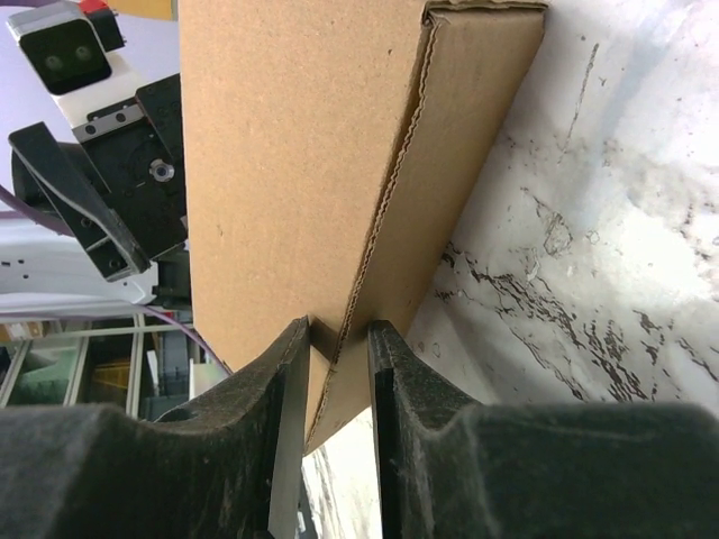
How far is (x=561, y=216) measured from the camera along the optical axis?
0.355 feet

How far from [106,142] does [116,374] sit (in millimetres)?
2631

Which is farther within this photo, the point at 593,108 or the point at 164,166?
the point at 164,166

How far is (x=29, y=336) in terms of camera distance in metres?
2.237

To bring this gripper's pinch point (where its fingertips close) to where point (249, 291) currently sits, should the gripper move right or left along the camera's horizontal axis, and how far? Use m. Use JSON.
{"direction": "left", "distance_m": 0.038}

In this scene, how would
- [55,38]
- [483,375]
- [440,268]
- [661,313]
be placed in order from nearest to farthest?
[661,313] < [483,375] < [440,268] < [55,38]

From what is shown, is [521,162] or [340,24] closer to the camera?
[340,24]

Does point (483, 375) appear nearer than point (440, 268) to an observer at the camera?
Yes

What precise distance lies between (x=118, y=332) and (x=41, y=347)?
386 mm

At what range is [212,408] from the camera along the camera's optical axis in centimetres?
7.4

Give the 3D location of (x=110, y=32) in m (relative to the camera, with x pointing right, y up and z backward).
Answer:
(-0.161, 0.154, -0.281)

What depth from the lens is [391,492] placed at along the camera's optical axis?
0.236 ft

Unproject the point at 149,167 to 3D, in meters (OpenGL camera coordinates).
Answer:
(-0.145, 0.071, -0.301)

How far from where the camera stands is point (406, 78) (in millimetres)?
90

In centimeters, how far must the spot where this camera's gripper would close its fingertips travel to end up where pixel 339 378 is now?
2.2

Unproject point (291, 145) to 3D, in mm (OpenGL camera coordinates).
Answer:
(-20, 36, -127)

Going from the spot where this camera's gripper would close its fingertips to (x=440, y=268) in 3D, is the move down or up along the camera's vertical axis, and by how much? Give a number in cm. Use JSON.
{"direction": "up", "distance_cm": 1.9}

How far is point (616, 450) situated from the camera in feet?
0.105

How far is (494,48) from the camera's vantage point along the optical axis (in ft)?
0.326

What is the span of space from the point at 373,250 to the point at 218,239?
8.9 cm

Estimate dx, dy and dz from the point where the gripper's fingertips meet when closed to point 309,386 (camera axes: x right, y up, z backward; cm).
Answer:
(-1.2, -2.4, -1.3)

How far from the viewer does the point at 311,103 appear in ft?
0.377

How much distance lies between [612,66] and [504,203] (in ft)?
0.144

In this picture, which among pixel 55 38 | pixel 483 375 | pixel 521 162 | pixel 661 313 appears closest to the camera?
pixel 661 313

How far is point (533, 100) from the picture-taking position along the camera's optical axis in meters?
0.115

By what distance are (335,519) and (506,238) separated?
266 millimetres

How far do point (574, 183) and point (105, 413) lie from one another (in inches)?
4.10
